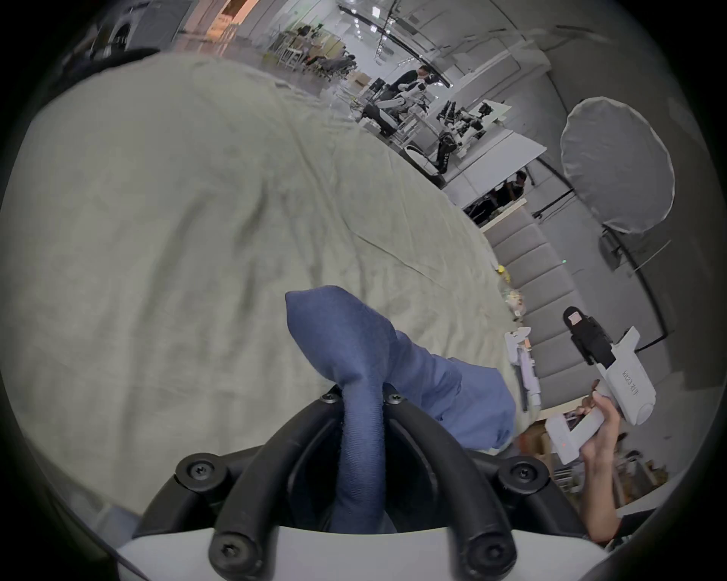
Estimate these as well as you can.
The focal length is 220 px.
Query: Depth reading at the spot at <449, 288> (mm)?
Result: Approximately 466 mm
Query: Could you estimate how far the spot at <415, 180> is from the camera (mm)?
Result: Approximately 770 mm
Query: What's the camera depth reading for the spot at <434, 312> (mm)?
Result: Approximately 370 mm
